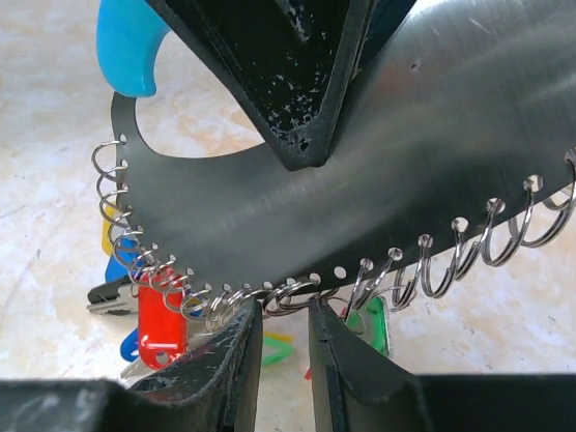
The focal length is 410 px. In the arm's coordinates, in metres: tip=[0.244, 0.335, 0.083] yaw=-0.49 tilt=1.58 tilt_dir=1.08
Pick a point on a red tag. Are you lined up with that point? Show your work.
Red tag: pixel (161, 316)
Where the gripper would land if lowered straight down: (288, 307)
Error right in the image ≈ -0.052 m
Error up in the image ≈ 0.012 m, ignoring height (the point only appears below the landing spot because of the viewpoint)
Image right, in the arm's axes = (cos(yaw), sin(yaw)) = (cos(-0.49), sin(-0.49)) = (0.882, -0.471)
Image up, in the arm's axes = (-sin(yaw), cos(yaw)) = (0.471, 0.882)
Move = error right × image right + error up × image up = -0.052 × (0.882, -0.471) + 0.012 × (0.471, 0.882) = (-0.040, 0.035) m
Target = tip + move = (0.244, 0.335) + (-0.040, 0.035) = (0.204, 0.370) m
Distance to move = √((-0.040)² + 0.035²) = 0.053 m
Lined up (within 0.02 m)? 0.053 ≥ 0.02, so no
